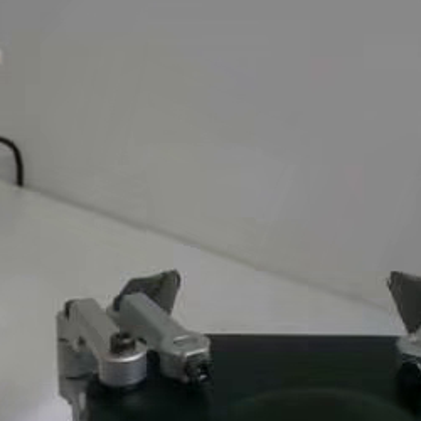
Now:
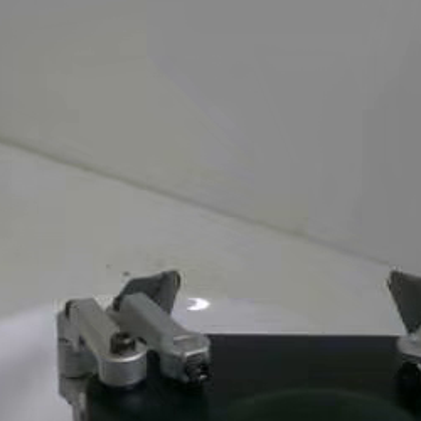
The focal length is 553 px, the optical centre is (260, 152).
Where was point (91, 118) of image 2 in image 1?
[151, 180]
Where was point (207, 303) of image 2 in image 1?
hidden
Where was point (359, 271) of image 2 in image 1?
hidden
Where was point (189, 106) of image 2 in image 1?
[249, 170]
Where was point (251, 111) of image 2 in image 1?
[312, 176]
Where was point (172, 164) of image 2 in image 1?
[230, 227]
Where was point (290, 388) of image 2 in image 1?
on the gripper
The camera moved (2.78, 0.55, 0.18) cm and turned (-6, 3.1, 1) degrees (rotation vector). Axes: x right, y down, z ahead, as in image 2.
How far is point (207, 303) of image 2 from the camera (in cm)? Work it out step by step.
Match in image 1: hidden, so can't triangulate
Estimated depth ≈ 39.4 cm
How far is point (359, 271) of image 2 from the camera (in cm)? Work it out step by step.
Match in image 1: hidden, so can't triangulate
Estimated depth ≈ 49.6 cm
